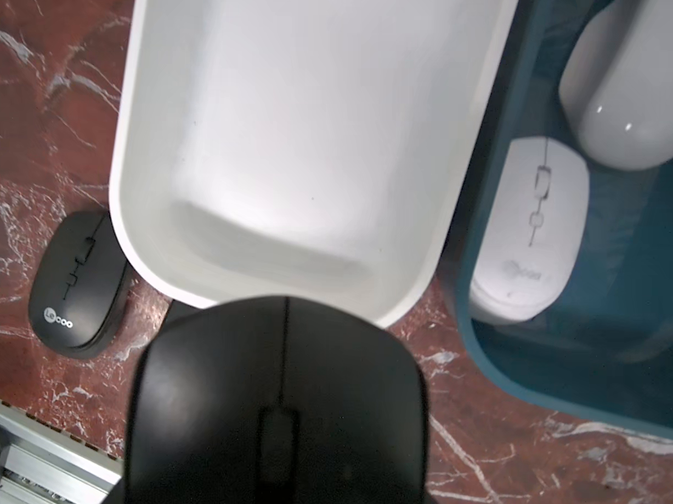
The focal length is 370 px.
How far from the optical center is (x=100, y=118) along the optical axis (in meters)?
0.228

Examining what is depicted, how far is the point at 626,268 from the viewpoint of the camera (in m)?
0.254

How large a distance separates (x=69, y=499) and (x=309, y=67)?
345mm

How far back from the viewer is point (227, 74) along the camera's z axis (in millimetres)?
229

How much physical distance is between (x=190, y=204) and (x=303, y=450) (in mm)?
198

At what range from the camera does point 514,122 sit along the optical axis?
0.178 m

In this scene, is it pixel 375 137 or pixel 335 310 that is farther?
pixel 375 137

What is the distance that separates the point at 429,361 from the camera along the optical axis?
25.6cm

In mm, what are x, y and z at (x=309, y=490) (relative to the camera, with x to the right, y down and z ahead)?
(-5, 40, 64)

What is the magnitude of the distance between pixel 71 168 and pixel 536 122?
11.63 inches

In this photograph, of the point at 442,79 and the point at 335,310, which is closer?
the point at 335,310

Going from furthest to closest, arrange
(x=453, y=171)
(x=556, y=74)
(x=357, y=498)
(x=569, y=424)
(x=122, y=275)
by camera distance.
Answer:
(x=569, y=424) → (x=556, y=74) → (x=122, y=275) → (x=453, y=171) → (x=357, y=498)

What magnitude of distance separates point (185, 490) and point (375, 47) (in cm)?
23.5

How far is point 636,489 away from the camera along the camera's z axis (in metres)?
0.272

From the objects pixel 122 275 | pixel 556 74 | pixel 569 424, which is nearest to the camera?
pixel 122 275

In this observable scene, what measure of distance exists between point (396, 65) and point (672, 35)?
0.124 meters

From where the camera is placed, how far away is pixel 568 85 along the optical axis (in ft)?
0.773

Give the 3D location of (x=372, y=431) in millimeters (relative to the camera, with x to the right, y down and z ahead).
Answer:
(6, 30, 67)

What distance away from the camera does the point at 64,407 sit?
0.796 ft

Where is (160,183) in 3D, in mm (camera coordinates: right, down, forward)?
(-105, -38, 207)

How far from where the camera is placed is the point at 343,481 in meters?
0.066

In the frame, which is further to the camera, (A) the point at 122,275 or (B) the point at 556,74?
(B) the point at 556,74

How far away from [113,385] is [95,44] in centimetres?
22.2
